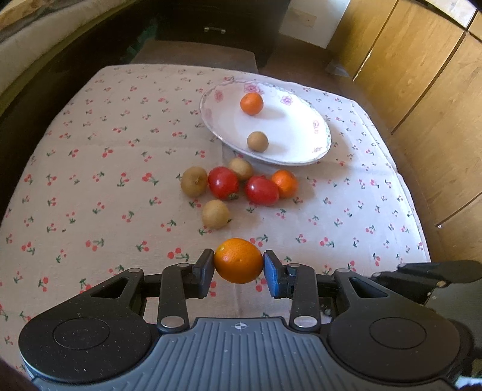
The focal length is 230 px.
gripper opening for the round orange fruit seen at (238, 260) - 3.3 centimetres
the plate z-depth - 31.8 centimetres
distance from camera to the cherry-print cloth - 19.4 centimetres
